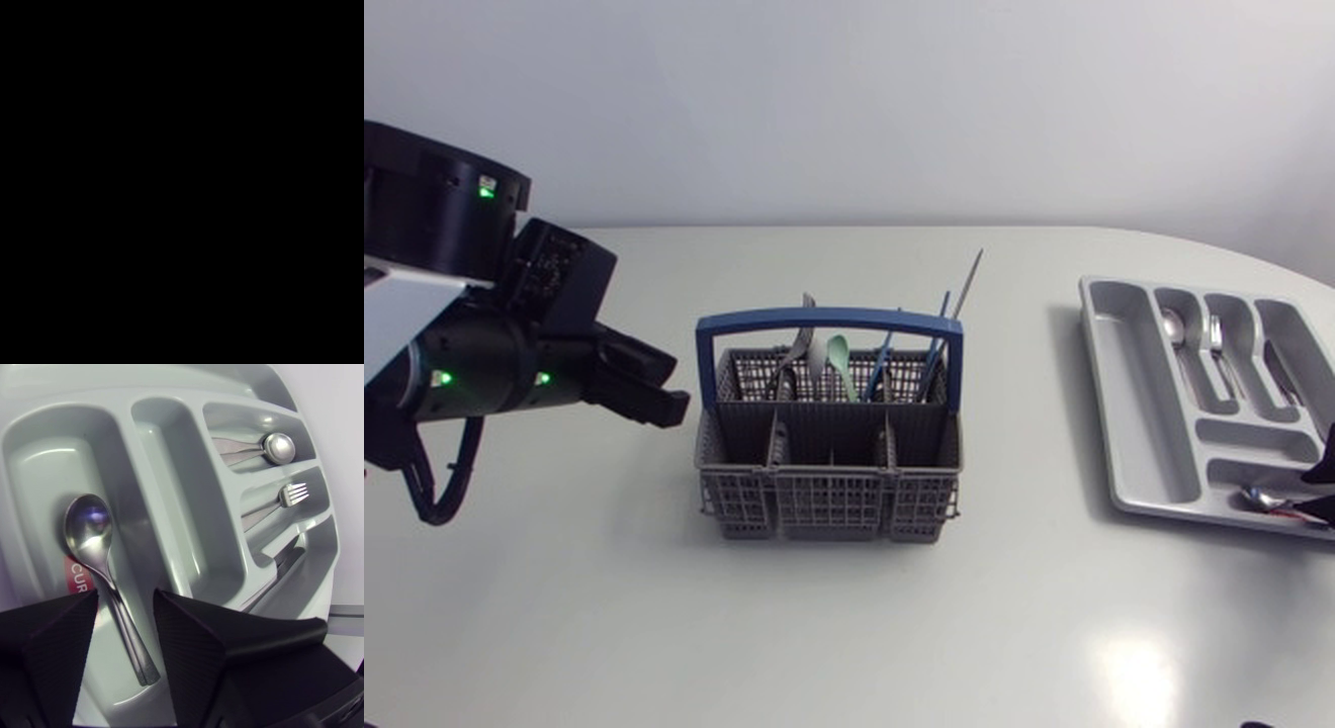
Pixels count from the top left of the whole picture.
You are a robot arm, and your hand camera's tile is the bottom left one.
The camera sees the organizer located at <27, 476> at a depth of 0.100 metres.
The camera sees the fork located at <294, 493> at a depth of 0.282 metres.
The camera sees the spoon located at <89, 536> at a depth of 0.107 metres.
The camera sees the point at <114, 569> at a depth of 0.125 metres.
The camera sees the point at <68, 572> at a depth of 0.112 metres.
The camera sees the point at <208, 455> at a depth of 0.128 metres.
